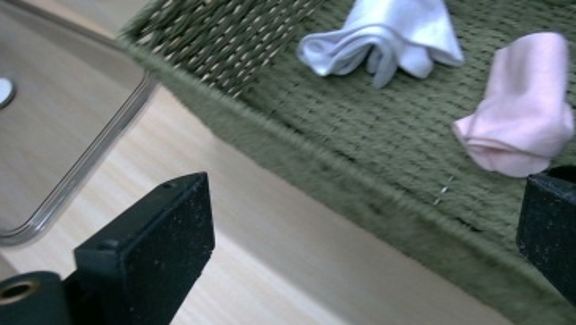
physical length of the pink sock at pixel 516,132 (inches) = 3.8
the pink sock at pixel 516,132 span across (inches) = 2.7
the pink sock at pixel 516,132 vs the tray at pixel 356,141 nearer camera = pink sock
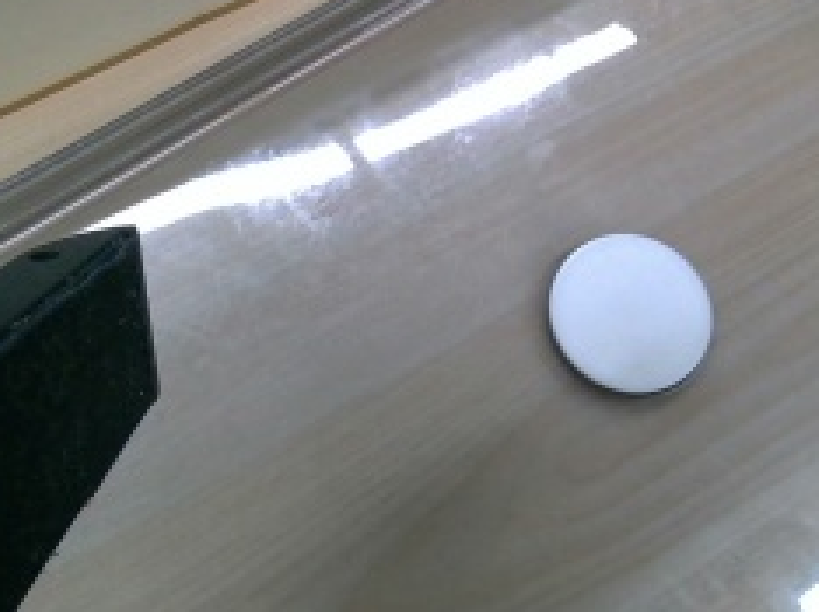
the white round disc at pixel 631,299 span across (inches) = 1.4
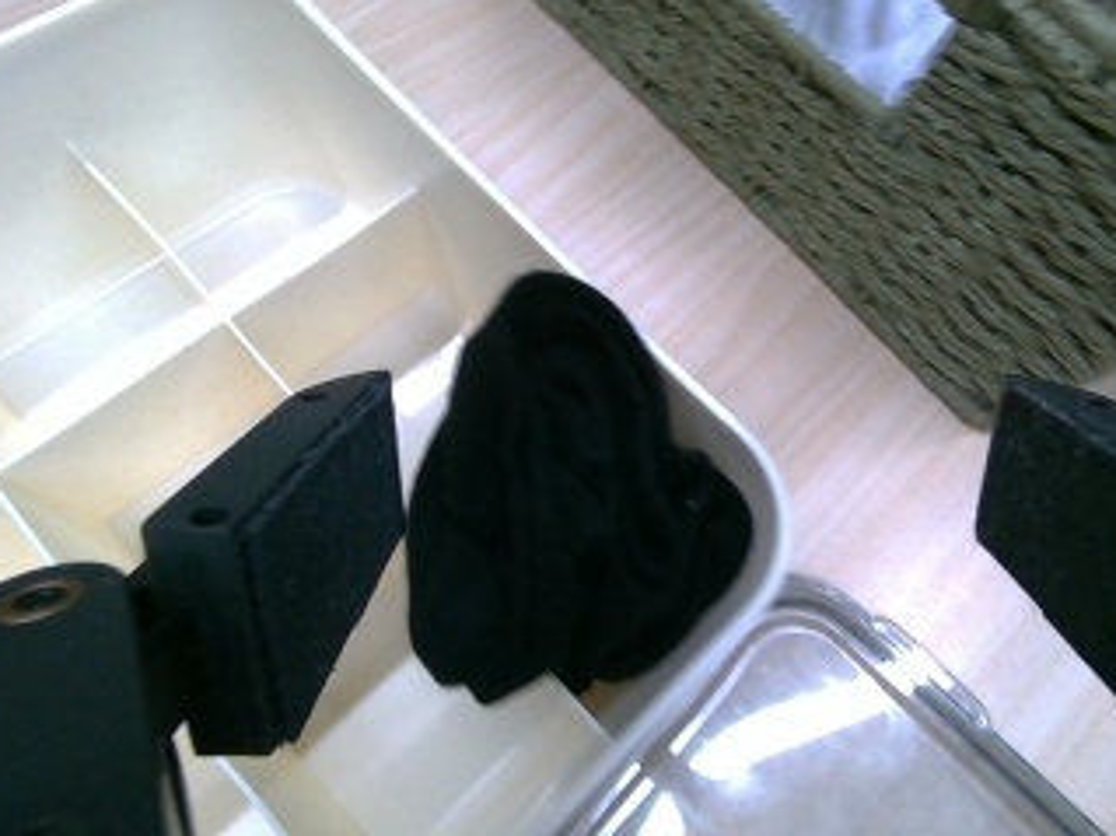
the black cloth at pixel 582,526 span across (inches) = 2.4
